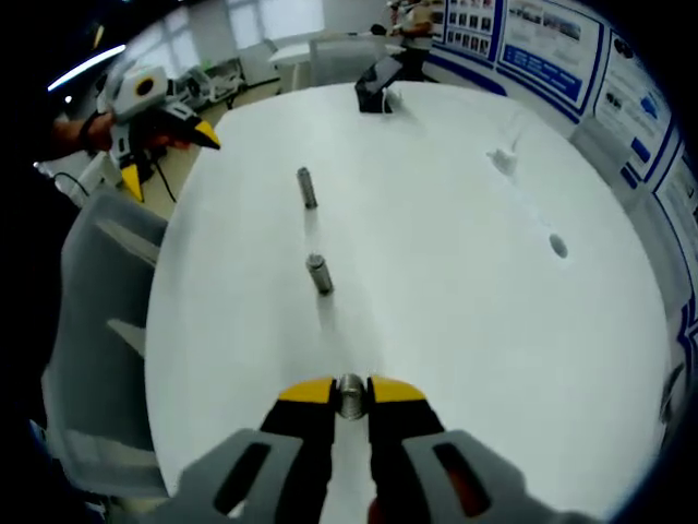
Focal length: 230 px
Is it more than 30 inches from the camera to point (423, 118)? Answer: no
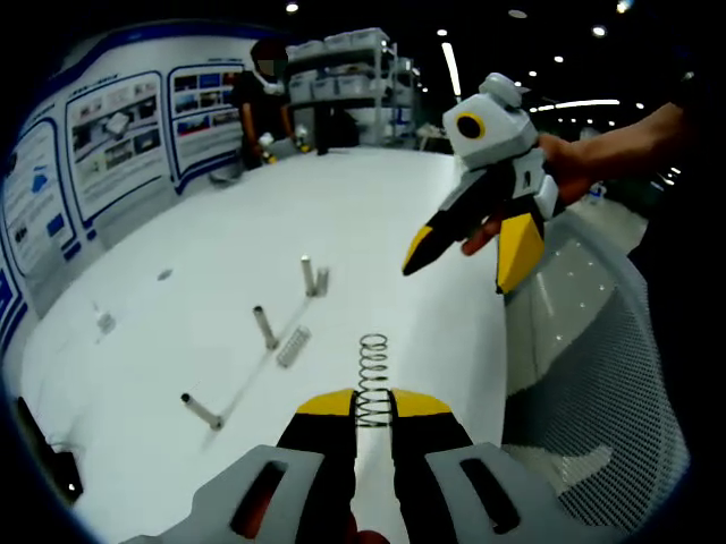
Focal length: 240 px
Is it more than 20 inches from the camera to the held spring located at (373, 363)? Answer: no
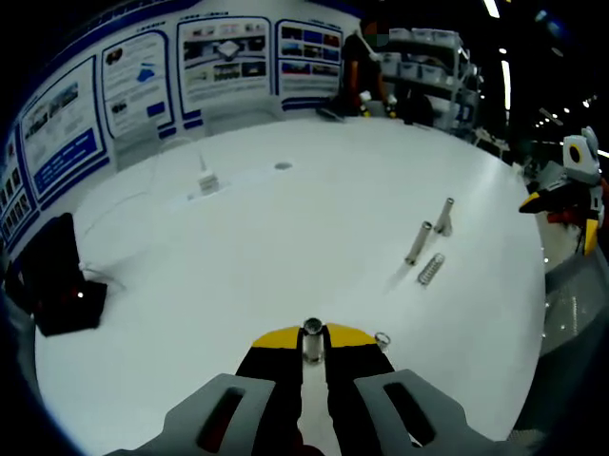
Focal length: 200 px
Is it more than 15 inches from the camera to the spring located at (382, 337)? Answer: no
